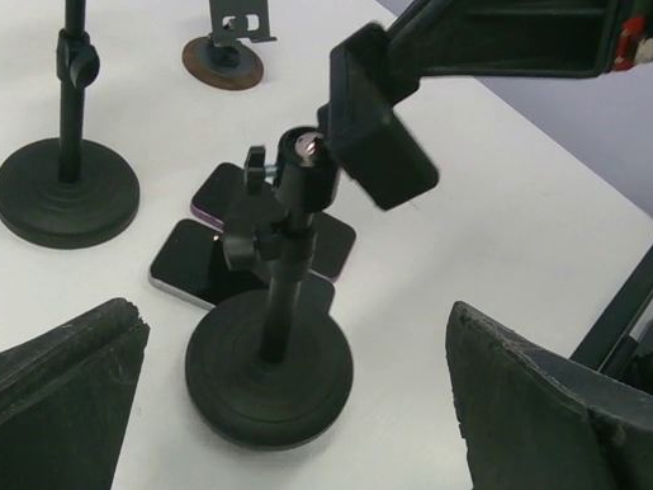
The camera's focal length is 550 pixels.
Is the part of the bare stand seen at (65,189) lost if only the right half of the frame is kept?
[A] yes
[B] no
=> [A]
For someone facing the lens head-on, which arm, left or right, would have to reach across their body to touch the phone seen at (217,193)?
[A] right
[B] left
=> [B]
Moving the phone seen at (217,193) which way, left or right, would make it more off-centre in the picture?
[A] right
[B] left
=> [B]
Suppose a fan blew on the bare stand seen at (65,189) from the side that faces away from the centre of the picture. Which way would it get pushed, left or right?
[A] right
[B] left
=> [A]
